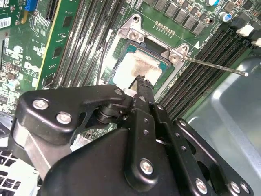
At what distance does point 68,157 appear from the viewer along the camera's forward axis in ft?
0.191

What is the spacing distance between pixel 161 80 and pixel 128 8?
8.1cm

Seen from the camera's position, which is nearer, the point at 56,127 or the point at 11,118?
the point at 56,127

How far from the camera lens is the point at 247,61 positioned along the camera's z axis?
0.167m

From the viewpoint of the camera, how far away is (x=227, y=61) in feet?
0.553

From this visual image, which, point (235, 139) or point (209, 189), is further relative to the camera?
point (235, 139)

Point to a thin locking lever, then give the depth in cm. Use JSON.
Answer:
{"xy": [216, 66], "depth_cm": 11.9}

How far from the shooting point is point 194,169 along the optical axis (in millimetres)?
74

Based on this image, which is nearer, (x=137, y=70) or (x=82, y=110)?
(x=82, y=110)

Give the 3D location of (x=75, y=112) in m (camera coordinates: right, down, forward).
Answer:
(-0.025, 0.007, 0.075)

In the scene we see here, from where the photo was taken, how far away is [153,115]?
0.386 ft

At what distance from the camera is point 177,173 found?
7.3 centimetres

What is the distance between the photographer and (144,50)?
0.527 ft

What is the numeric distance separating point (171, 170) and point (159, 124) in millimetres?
34

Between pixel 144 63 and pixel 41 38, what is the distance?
0.345ft

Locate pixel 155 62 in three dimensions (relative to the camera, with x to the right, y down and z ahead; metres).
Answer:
(0.026, -0.035, 0.164)

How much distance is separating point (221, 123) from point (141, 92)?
95 mm

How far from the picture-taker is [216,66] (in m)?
0.120
